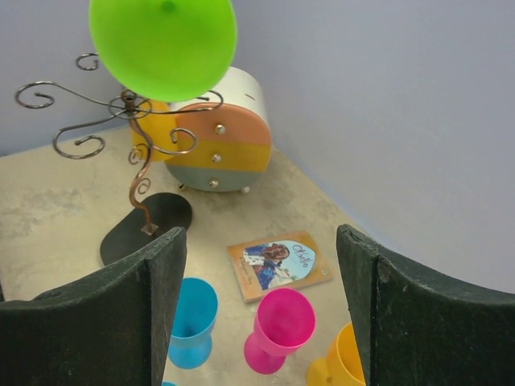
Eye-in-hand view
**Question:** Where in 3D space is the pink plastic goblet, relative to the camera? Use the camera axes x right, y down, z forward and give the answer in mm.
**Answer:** [35, 196, 495]

